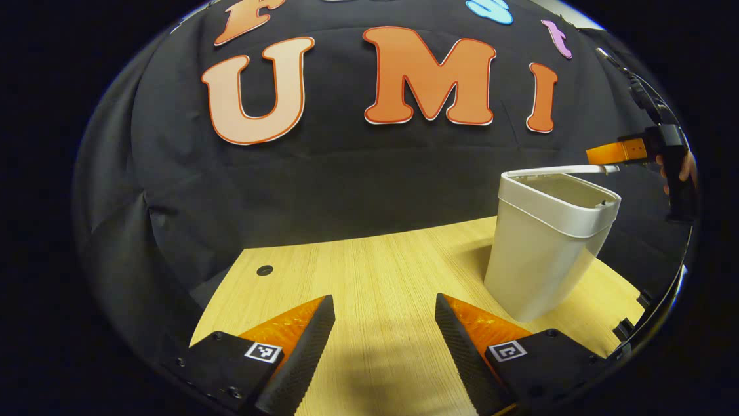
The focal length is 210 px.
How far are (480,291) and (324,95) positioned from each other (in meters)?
0.61

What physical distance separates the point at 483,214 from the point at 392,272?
365mm

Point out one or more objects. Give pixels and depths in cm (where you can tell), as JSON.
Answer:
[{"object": "white plastic desktop bin", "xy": [545, 244]}, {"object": "wooden table", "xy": [372, 276], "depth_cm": 47.5}]

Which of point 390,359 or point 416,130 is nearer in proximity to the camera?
point 390,359

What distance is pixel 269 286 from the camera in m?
0.46

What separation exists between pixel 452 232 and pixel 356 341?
443mm

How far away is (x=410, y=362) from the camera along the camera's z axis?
256 millimetres

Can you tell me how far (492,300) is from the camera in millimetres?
354

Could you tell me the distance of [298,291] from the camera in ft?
1.46

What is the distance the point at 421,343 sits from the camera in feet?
0.95

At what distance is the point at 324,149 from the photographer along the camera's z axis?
46.7 cm

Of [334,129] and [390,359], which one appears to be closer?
[390,359]

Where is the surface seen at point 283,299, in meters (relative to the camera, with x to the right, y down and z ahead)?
(-0.204, 0.239, 0.418)

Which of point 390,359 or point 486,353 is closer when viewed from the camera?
point 486,353

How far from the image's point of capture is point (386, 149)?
0.48m

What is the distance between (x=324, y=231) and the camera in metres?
0.58

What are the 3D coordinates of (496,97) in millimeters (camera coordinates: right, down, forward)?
(333, -342, 415)

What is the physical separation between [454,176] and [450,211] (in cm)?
12.5
